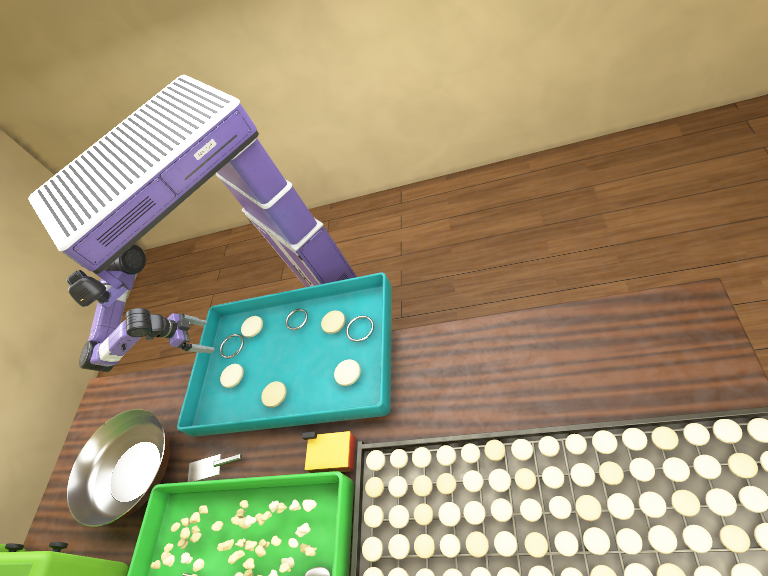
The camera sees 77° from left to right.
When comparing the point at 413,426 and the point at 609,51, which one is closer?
the point at 413,426

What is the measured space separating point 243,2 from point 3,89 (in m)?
1.69

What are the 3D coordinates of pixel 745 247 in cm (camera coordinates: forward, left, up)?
(241.5, -181.2, 20.3)

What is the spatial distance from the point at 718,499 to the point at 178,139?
1904mm

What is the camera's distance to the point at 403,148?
128.75 inches

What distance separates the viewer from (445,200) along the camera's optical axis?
3.31 m

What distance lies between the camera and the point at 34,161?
10.981 ft

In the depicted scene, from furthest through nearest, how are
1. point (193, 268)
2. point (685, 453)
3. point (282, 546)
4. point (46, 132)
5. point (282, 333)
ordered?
point (193, 268) > point (46, 132) > point (282, 333) > point (282, 546) > point (685, 453)

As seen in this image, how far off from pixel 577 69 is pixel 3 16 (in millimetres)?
3192

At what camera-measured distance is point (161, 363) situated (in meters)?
3.36

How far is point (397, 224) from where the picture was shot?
3.34 m

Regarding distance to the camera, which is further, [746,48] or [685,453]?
[746,48]

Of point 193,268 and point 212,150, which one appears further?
point 193,268

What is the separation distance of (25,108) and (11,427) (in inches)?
78.43

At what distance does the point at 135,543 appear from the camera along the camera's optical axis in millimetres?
1764

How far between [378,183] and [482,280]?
117.7 cm

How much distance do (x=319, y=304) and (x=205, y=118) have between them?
0.86m

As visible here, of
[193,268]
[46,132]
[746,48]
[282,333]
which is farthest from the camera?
[193,268]

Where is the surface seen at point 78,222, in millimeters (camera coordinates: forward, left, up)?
(1538, 975, 209)

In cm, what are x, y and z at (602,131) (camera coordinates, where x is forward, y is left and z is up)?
(312.8, -141.9, 101.6)

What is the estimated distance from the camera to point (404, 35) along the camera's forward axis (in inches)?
104.30

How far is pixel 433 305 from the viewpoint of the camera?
112.49 inches

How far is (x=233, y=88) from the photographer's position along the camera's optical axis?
115.39 inches
